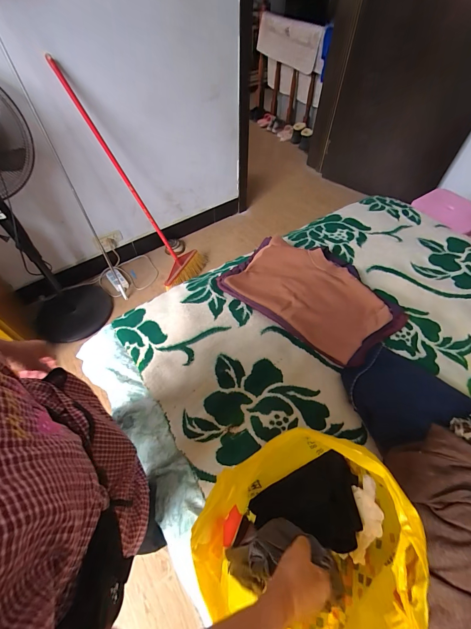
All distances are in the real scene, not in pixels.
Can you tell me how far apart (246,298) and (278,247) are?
25.2 centimetres

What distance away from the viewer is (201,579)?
431mm

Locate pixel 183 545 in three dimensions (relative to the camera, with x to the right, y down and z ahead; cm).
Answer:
(-11.4, 50.8, 62.8)

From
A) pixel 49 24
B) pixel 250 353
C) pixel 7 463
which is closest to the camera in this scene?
pixel 7 463

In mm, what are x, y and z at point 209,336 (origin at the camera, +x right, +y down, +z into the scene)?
(-78, 67, 857)

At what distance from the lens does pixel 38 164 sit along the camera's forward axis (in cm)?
118.6

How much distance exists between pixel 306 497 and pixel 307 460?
0.257ft

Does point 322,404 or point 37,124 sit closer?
point 322,404

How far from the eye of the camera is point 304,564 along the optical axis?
1.262ft

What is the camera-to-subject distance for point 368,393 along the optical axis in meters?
0.72

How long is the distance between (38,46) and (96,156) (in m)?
0.39

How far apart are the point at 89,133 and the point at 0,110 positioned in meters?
0.31

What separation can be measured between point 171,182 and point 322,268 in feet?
3.99

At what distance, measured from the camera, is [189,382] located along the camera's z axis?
2.561 ft

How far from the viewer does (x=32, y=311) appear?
61.37 inches

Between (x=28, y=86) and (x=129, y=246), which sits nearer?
(x=28, y=86)

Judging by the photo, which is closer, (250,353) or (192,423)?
(192,423)

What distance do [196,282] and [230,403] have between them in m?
0.49

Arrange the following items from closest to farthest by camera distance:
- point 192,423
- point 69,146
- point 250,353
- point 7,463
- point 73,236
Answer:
1. point 7,463
2. point 192,423
3. point 250,353
4. point 69,146
5. point 73,236

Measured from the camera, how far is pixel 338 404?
0.75 m

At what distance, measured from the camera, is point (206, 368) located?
799 millimetres

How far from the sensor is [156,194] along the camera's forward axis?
5.686ft

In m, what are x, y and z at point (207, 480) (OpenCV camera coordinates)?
(-0.065, 0.385, 0.663)
